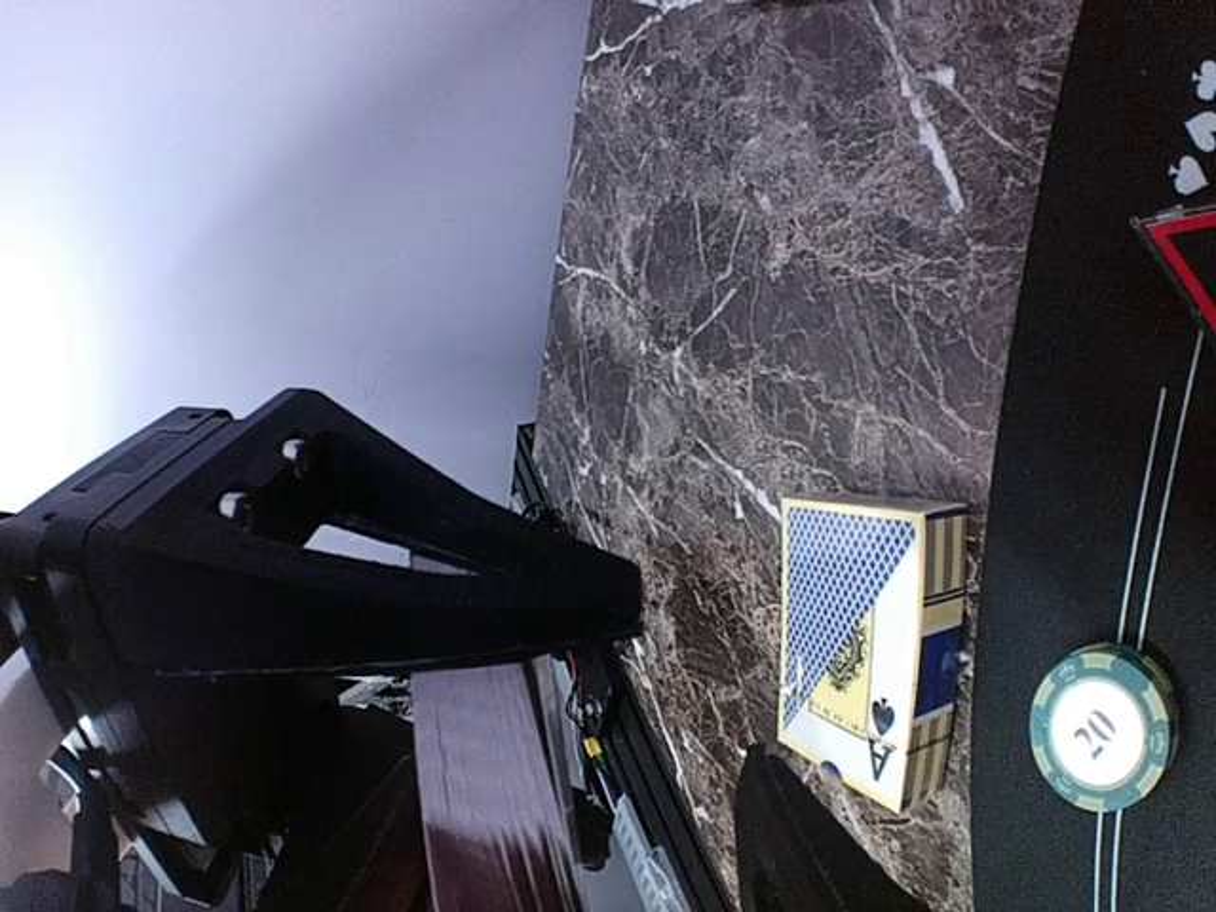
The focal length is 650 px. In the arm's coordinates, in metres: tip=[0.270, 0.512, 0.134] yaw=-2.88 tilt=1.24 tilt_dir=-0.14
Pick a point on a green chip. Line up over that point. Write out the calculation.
Green chip: at (1104, 713)
Going straight down, the gripper lands at: (1031, 647)
Gap right in the image ≈ 0.028 m
Gap up in the image ≈ -0.007 m
Image right, in the arm's axes = (cos(yaw), sin(yaw)) = (cos(-2.88), sin(-2.88)) = (-0.966, -0.259)
Image up, in the arm's axes = (-sin(yaw), cos(yaw)) = (0.259, -0.966)
Move = gap right × image right + gap up × image up = 0.028 × (-0.966, -0.259) + (-0.007) × (0.259, -0.966) = (-0.029, 0.000) m
New position = tip + move = (0.270, 0.512) + (-0.029, 0.000) = (0.241, 0.512) m
Distance to move = √((-0.029)² + 0.000²) = 0.029 m
Lined up already (within 0.02 m)? 0.029 ≥ 0.02, so no
